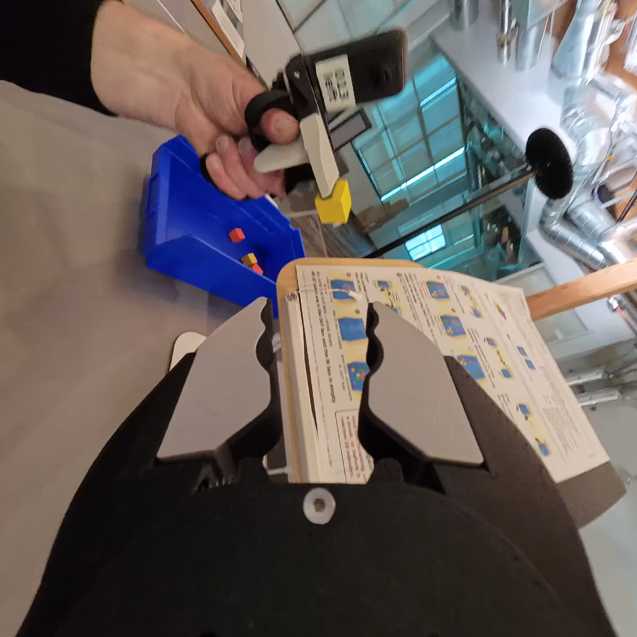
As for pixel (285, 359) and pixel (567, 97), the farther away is pixel (567, 97).
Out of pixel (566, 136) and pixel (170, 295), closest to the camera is pixel (170, 295).
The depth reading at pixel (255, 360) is 89 millimetres.
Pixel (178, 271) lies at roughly 379 millimetres from the camera.
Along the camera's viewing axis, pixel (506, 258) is 4657 millimetres out.
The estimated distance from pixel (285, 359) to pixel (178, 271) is 220 millimetres.
